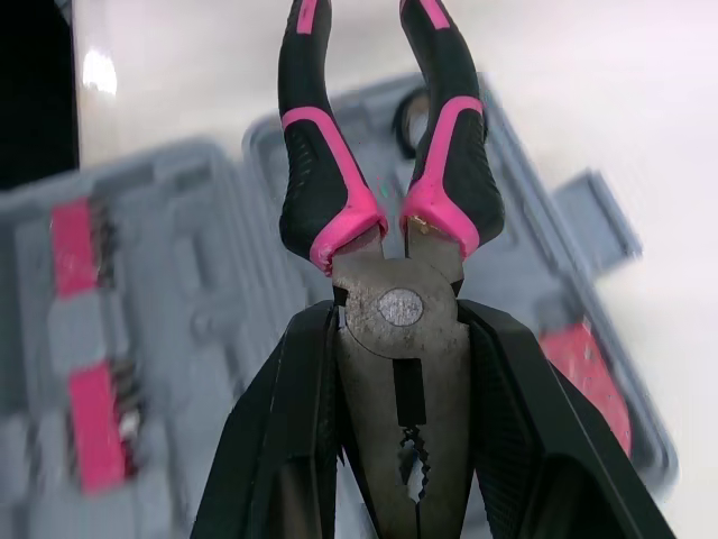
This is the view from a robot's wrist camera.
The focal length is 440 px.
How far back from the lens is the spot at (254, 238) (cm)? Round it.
Approx. 19 centimeters.
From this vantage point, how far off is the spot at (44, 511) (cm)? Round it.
Approx. 16 centimeters.
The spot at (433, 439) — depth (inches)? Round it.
Approx. 3 inches.
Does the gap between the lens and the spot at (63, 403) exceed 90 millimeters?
Yes.
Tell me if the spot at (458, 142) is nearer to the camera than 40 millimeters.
No.
